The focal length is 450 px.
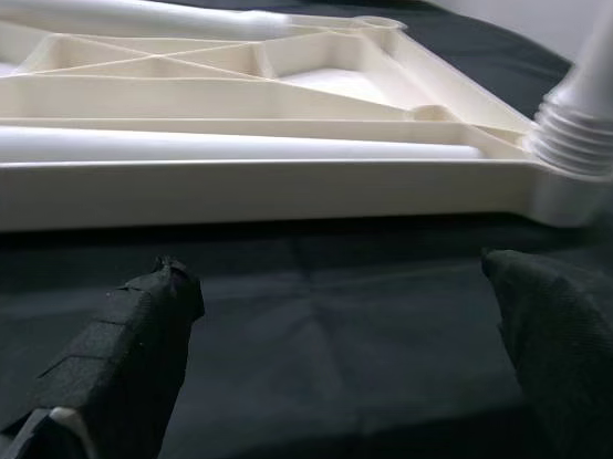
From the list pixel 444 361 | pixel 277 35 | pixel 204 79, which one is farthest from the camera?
pixel 277 35

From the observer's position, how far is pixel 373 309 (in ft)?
0.596

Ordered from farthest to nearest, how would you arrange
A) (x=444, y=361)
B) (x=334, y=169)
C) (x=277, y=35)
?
(x=277, y=35) → (x=334, y=169) → (x=444, y=361)

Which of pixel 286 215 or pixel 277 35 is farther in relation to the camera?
pixel 277 35

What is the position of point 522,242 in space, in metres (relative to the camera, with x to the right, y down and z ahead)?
(0.112, 0.007, 0.234)

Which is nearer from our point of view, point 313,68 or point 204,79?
point 204,79

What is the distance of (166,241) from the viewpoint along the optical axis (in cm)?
20.7

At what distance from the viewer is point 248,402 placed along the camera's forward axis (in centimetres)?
14.3

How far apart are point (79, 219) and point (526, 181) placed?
0.720 ft

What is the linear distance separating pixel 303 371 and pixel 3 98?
0.730 ft

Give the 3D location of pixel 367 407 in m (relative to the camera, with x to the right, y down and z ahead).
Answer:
(0.020, 0.057, 0.146)

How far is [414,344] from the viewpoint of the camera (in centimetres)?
16.8

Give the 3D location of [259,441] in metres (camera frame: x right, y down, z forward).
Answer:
(-0.014, 0.062, 0.134)

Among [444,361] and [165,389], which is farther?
[444,361]

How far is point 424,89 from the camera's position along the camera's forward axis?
1.213 ft

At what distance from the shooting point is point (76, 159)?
0.647ft

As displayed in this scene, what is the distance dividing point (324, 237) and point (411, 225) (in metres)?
0.049

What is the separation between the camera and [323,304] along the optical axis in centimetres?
18.1

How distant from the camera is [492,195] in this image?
0.239m

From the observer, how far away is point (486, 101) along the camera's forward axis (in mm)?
308

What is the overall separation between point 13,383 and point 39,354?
0.47 inches

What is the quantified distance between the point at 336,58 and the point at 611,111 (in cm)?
27.8

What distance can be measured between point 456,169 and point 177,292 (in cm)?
17.2
